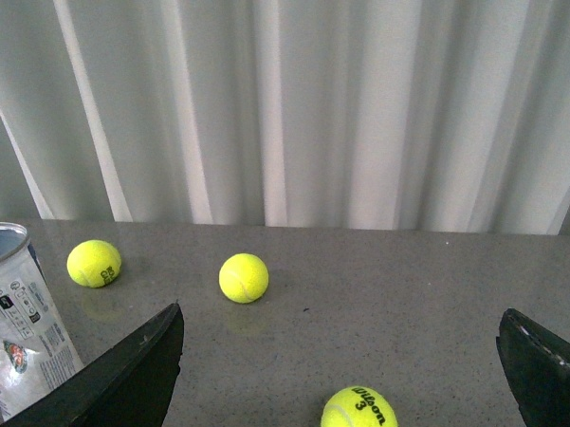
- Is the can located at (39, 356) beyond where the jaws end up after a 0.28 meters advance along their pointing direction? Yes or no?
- no
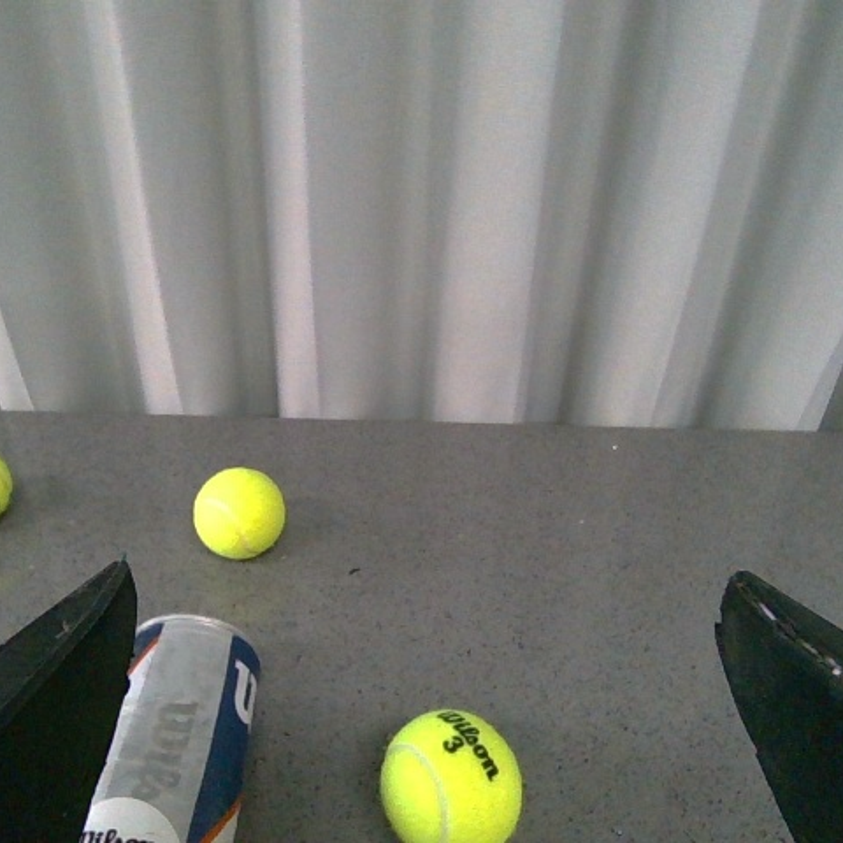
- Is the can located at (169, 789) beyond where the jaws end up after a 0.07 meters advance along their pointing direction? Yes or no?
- yes
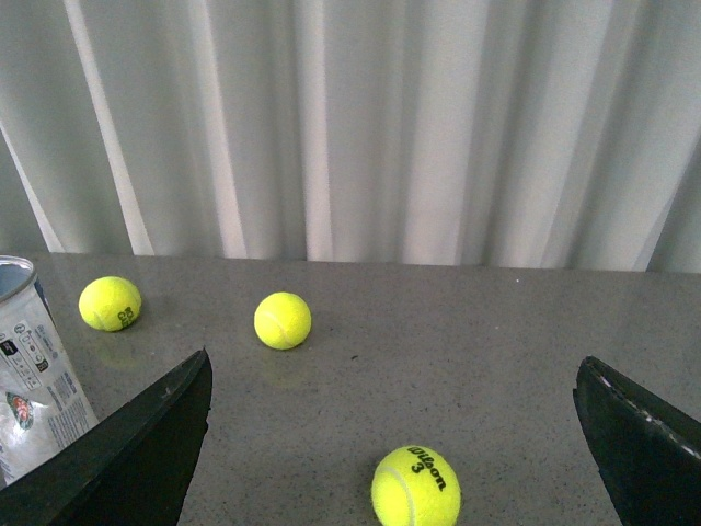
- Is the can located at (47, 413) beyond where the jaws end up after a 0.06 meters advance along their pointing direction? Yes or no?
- yes
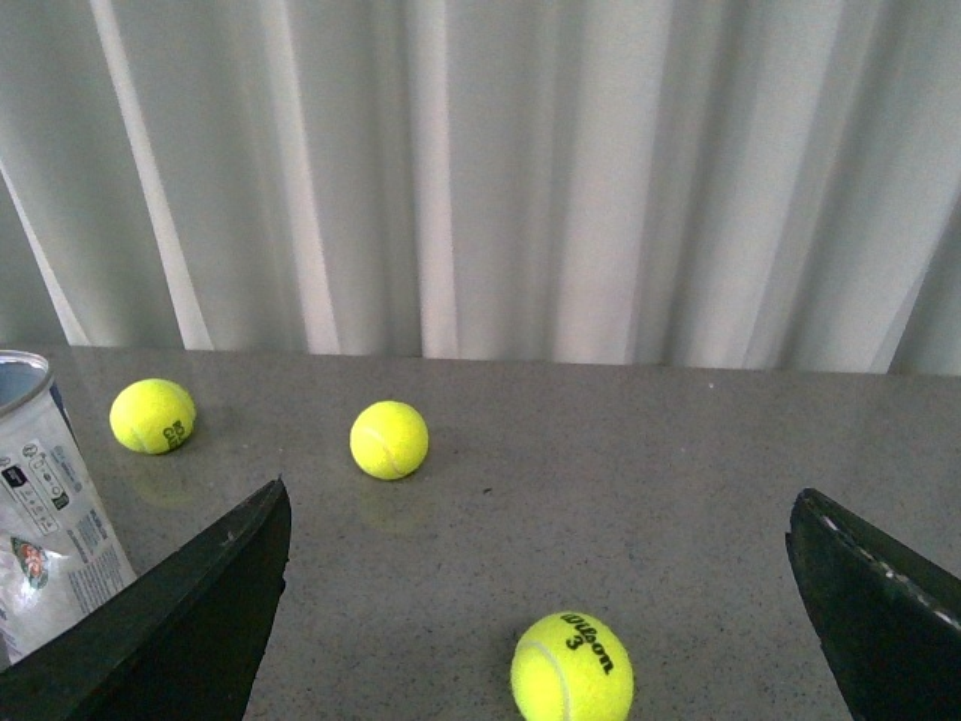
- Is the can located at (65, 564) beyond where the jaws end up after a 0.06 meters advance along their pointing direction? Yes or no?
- yes
